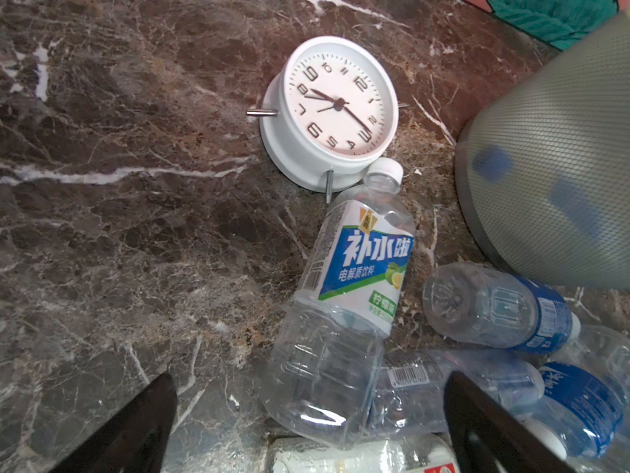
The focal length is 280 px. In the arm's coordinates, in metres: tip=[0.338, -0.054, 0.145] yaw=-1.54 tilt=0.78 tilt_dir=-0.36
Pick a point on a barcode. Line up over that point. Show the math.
Barcode: at (412, 375)
Where the gripper would land: (242, 340)
Error right in the image ≈ 0.112 m
Error up in the image ≈ -0.022 m
Image right, in the arm's axes = (cos(yaw), sin(yaw)) = (cos(-1.54), sin(-1.54)) = (0.031, -1.000)
Image up, in the arm's axes = (-sin(yaw), cos(yaw)) = (1.000, 0.031)
Move = error right * image right + error up * image up = 0.112 * (0.031, -1.000) + (-0.022) * (1.000, 0.031) = (-0.019, -0.113) m
New position = tip + move = (0.338, -0.054) + (-0.019, -0.113) = (0.319, -0.167) m
Length of the move = sqrt((-0.019)^2 + (-0.113)^2) = 0.115 m
Lined up before moving (within 0.02 m)? 0.115 >= 0.02, so no
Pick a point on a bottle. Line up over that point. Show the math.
Bottle: at (320, 377)
Where the gripper would land: (242, 340)
Error right in the image ≈ 0.037 m
Error up in the image ≈ -0.014 m
Image right, in the arm's axes = (cos(yaw), sin(yaw)) = (cos(-1.54), sin(-1.54)) = (0.031, -1.000)
Image up, in the arm's axes = (-sin(yaw), cos(yaw)) = (1.000, 0.031)
Move = error right * image right + error up * image up = 0.037 * (0.031, -1.000) + (-0.014) * (1.000, 0.031) = (-0.013, -0.037) m
New position = tip + move = (0.338, -0.054) + (-0.013, -0.037) = (0.325, -0.091) m
Length of the move = sqrt((-0.013)^2 + (-0.037)^2) = 0.039 m
Lined up before moving (within 0.02 m)? 0.039 >= 0.02, so no
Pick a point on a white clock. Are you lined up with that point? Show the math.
White clock: at (328, 122)
Where the gripper would land: (242, 340)
Error right in the image ≈ 0.054 m
Error up in the image ≈ 0.154 m
Image right, in the arm's axes = (cos(yaw), sin(yaw)) = (cos(-1.54), sin(-1.54)) = (0.031, -1.000)
Image up, in the arm's axes = (-sin(yaw), cos(yaw)) = (1.000, 0.031)
Move = error right * image right + error up * image up = 0.054 * (0.031, -1.000) + 0.154 * (1.000, 0.031) = (0.156, -0.049) m
New position = tip + move = (0.338, -0.054) + (0.156, -0.049) = (0.494, -0.103) m
Length of the move = sqrt(0.156^2 + (-0.049)^2) = 0.164 m
Lined up (within 0.02 m)? 0.164 >= 0.02, so no
